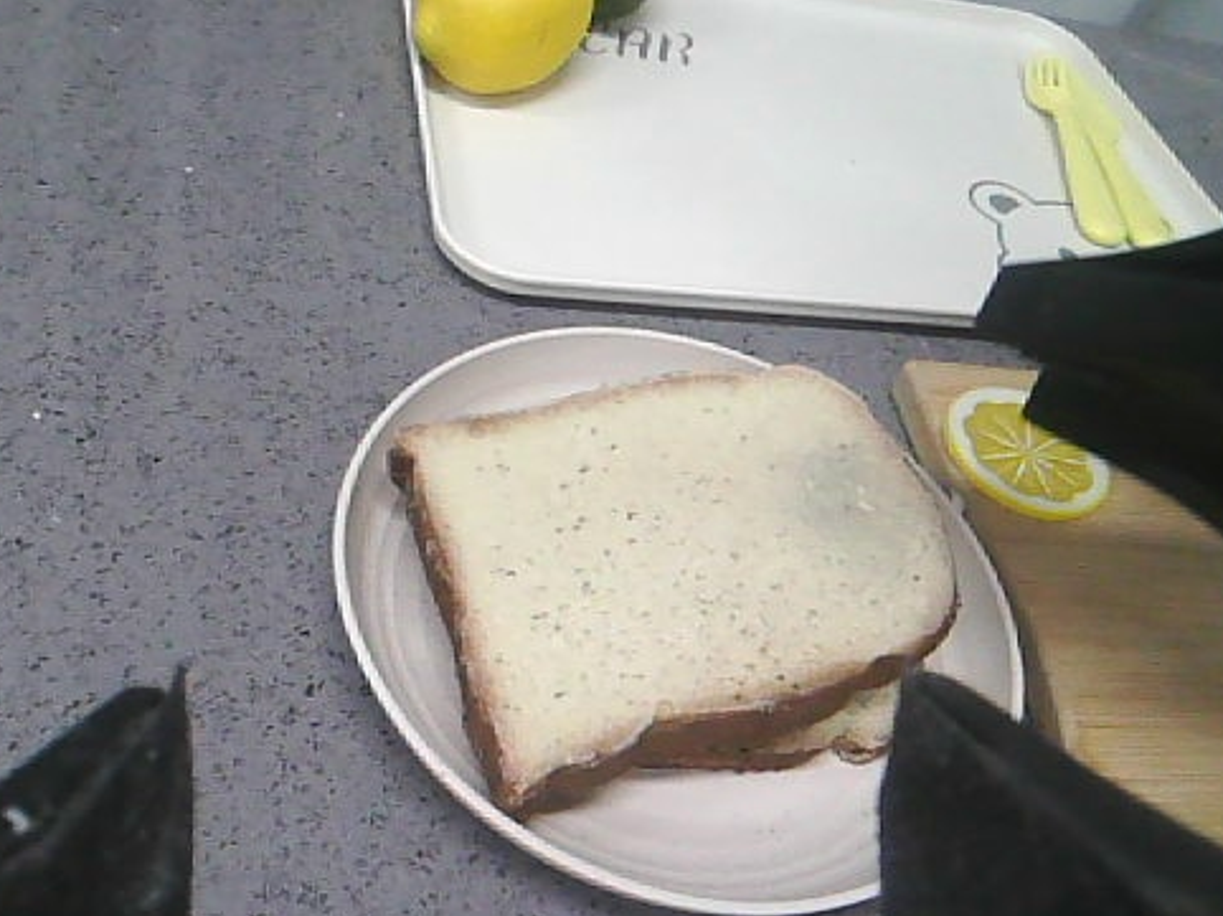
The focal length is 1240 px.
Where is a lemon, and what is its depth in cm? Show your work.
Pixel: (1023, 468)
Edges: (954, 400), (1086, 514)
Apparent span = √((1086 − 954)² + (514 − 400)²) = 174 px
Physical span ≈ 5.8 cm
Depth = focal length × physical span / apparent span = 1240 × 5.8 / 174 = 41.3 cm
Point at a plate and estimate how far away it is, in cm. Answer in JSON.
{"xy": [686, 841], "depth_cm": 31.9}
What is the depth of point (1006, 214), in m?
0.563
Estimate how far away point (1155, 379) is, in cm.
26.6
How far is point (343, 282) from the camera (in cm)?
43.8
